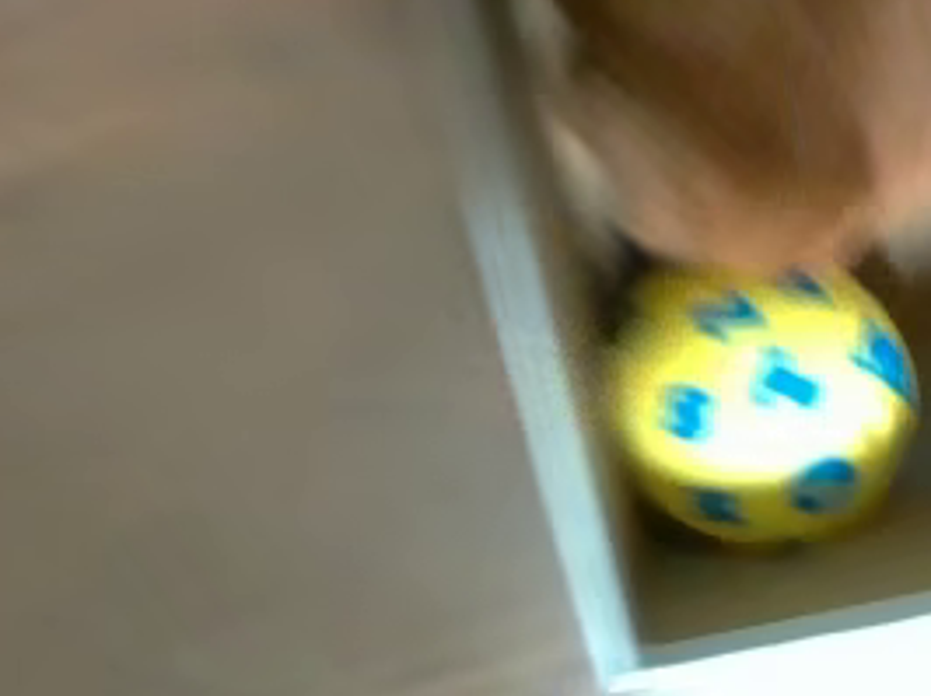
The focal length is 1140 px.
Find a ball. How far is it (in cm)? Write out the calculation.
Location: (757, 365)
Edge pixels: (763, 281), (763, 543)
Apparent size = 543 − 281 = 262 px
True size ≈ 5.5 cm
Distance from the camera = focal length × true size / apparent size = 1140 × 5.5 / 262 = 23.9 cm
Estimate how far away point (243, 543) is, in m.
0.314
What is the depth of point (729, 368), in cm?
22.6
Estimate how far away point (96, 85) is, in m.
0.302
